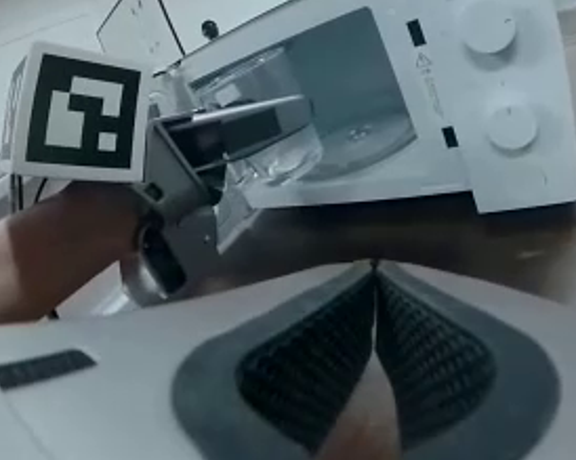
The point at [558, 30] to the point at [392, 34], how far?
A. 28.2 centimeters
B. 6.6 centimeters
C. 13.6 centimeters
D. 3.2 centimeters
C.
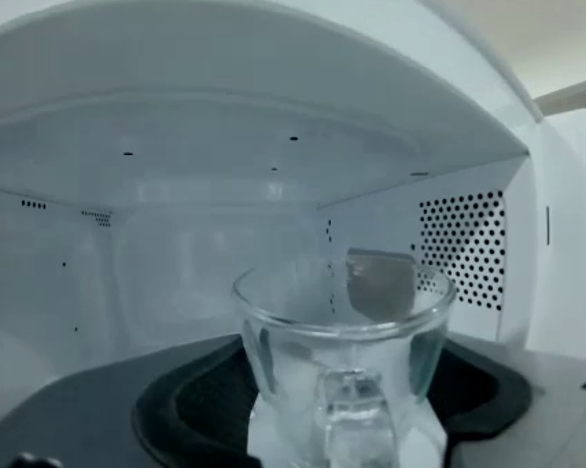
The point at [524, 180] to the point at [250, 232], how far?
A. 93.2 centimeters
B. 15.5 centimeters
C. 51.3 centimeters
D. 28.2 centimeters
D.
